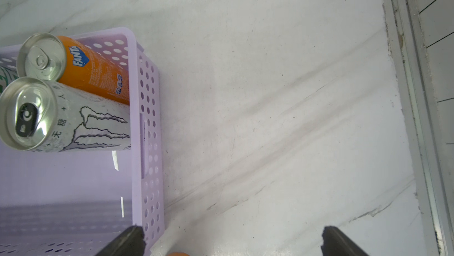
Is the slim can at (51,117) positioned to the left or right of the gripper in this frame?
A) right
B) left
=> B)
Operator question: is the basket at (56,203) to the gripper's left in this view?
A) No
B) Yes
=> B)
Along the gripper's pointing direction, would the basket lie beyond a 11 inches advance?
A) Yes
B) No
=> B)
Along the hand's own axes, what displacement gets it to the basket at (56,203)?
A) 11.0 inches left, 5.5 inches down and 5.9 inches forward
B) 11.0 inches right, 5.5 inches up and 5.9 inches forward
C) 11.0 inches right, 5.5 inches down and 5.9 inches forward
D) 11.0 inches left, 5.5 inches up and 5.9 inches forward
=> A)
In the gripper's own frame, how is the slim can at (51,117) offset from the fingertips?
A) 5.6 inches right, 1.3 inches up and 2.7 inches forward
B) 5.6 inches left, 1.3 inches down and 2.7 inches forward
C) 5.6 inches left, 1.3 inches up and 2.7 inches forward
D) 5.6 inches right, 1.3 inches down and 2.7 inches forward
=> C)
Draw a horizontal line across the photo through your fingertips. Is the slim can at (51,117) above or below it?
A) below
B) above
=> B)
